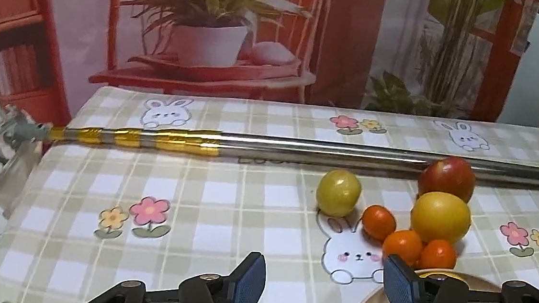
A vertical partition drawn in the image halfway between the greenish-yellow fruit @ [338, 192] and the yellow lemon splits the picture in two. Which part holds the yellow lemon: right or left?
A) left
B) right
B
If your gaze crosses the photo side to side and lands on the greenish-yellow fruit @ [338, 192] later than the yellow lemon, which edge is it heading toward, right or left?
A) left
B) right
A
